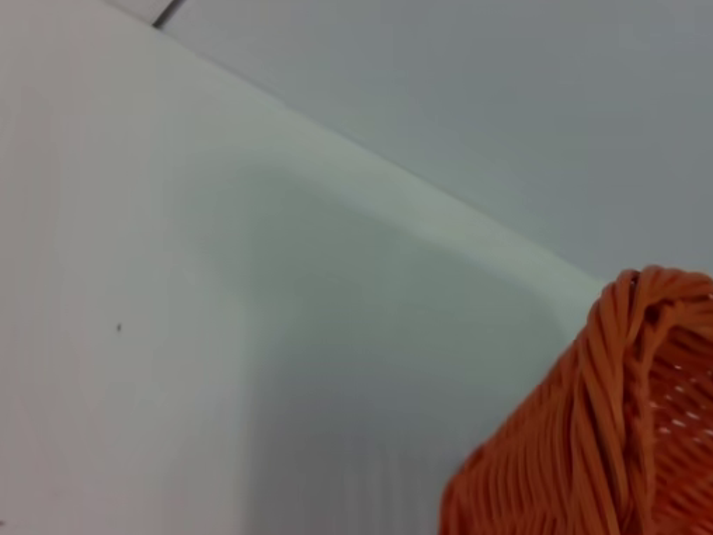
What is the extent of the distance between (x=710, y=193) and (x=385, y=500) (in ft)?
0.846

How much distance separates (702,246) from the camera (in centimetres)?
50.9

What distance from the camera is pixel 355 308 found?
39.2cm

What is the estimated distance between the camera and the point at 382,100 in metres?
0.425

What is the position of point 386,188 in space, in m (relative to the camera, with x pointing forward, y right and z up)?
(0.450, 0.016, 0.042)

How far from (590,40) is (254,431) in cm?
22.7

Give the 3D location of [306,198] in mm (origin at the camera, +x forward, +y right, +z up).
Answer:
(409, -24, 33)

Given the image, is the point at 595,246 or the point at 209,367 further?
the point at 595,246

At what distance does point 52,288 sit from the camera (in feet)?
0.985

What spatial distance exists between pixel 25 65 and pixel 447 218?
0.228 m

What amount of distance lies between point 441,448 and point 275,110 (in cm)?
18.3

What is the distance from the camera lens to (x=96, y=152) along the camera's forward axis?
0.342 meters

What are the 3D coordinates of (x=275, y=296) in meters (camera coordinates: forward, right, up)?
(0.366, -0.035, -0.013)

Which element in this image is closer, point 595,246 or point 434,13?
point 434,13

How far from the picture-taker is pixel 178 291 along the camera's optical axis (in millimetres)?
337

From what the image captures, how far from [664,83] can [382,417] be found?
20.6cm

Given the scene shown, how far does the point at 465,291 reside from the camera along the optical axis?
447 millimetres

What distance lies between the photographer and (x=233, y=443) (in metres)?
0.318

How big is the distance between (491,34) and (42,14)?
0.630 ft

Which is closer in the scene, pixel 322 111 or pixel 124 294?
pixel 124 294

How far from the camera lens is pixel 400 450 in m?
0.365
